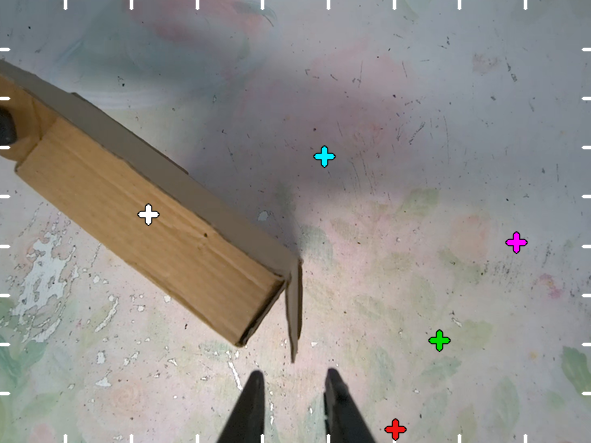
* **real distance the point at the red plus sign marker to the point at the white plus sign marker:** 0.30 metres.
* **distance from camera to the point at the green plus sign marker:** 0.29 metres.
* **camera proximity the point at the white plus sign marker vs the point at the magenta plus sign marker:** The point at the white plus sign marker.
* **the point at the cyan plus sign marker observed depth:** 0.30 metres.
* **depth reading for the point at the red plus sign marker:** 0.28 metres.
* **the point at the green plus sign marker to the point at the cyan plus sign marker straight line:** 0.22 metres.
